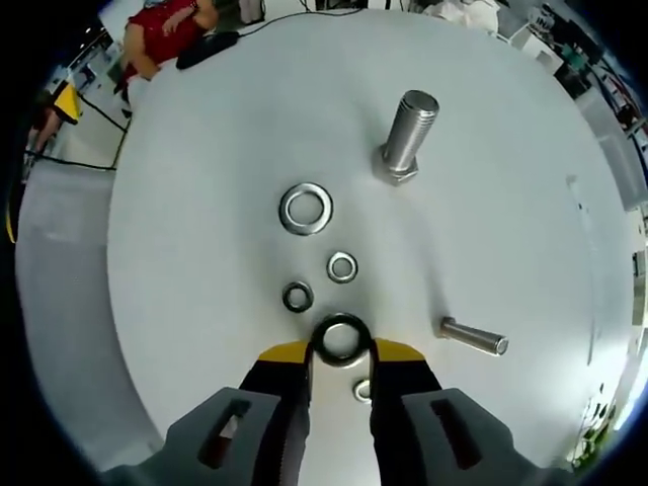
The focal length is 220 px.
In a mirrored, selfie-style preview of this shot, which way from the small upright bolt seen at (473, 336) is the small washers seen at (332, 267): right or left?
right
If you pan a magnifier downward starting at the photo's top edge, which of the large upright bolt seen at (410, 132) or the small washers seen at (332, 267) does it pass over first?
the large upright bolt
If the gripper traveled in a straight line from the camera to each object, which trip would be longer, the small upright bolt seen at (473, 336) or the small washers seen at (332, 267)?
the small washers
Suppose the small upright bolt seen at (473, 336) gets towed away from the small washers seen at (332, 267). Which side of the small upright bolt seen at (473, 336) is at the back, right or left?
left
